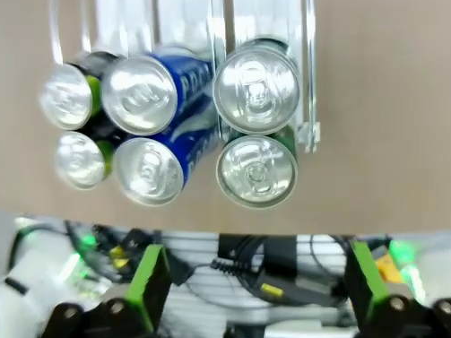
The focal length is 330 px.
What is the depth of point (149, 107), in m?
0.19
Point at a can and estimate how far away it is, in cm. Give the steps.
Position in the image: (256, 92)
Edges: (238, 48), (276, 130)
Apparent size = sqrt((276 - 238)^2 + (130 - 48)^2) = 90 px
Physical size: about 5.1 cm
Distance from the camera = focal length * physical size / apparent size = 330 * 5.1 / 90 = 18.7 cm
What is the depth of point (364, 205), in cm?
36.5
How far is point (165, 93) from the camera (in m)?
0.19
